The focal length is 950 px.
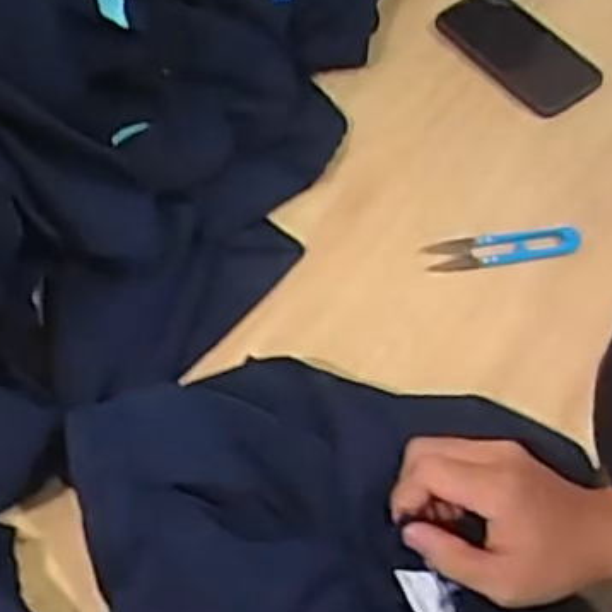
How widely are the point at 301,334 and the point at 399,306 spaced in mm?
79

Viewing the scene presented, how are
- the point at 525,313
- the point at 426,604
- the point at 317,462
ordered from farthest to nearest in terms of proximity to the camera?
the point at 525,313, the point at 317,462, the point at 426,604

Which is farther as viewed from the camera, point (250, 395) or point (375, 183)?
point (375, 183)

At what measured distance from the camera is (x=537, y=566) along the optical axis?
0.55 meters

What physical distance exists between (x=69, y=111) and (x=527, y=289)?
1.187 ft

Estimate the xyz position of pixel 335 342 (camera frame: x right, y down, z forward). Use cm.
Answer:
(2.2, 2.7, 70.7)

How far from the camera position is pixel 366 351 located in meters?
0.70

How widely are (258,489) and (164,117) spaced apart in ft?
1.01

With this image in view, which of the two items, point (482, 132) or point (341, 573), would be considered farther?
point (482, 132)

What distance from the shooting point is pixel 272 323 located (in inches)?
28.06

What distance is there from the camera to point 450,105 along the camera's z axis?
0.83 m

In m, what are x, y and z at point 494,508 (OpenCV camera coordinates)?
(0.110, 0.117, 0.558)

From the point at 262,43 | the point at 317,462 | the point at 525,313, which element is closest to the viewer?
the point at 317,462

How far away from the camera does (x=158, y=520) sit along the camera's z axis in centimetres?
56.7

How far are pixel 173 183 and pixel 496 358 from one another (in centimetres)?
27.6

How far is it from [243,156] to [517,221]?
22.7 cm

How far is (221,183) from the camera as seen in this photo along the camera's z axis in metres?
0.76

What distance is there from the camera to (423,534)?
578 millimetres

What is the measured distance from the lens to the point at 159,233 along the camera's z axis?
712 mm

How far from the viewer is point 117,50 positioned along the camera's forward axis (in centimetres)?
70.2

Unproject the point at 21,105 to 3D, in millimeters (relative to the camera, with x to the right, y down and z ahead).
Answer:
(-182, -129, 610)

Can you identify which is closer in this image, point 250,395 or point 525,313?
point 250,395

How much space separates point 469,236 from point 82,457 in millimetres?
349
